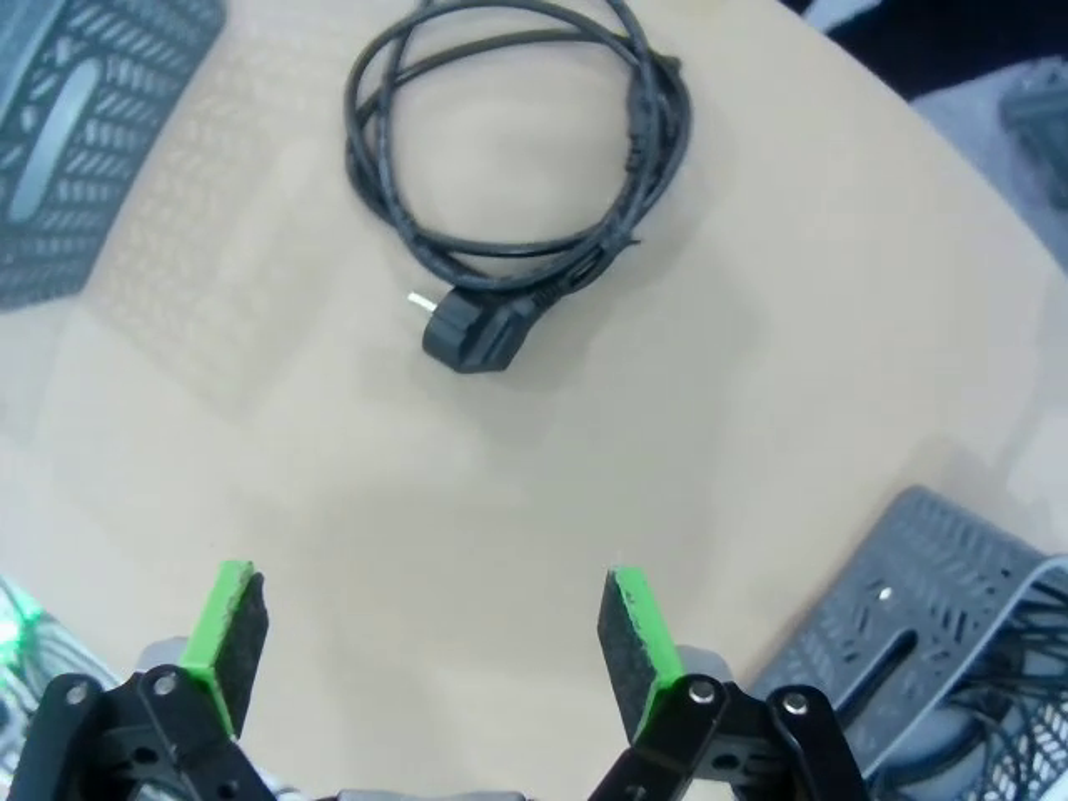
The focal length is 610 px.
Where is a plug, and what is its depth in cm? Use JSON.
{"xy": [476, 332], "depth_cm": 26.3}
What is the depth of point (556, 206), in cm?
28.3
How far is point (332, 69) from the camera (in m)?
0.270
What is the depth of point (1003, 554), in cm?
20.2
